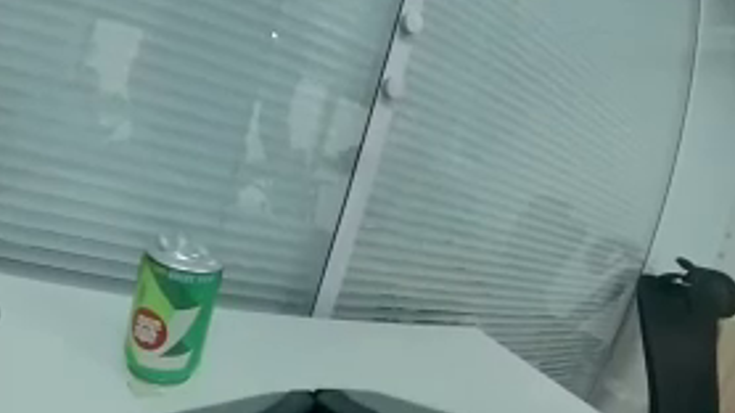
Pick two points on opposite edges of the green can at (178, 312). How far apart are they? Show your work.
Physical size: about 6.0 cm
Edges: (133, 301), (210, 321)
Apparent size = sqrt((210 - 133)^2 + (321 - 301)^2) = 80 px
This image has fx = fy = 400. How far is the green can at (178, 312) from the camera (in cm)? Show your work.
Depth = focal length * physical size / apparent size = 400 * 6.0 / 80 = 30.0 cm
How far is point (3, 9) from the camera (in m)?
0.349
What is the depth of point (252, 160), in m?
0.502
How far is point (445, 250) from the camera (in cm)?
66.0
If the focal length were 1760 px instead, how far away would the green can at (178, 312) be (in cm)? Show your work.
Depth = focal length * physical size / apparent size = 1760 * 6.0 / 80 = 132.0 cm
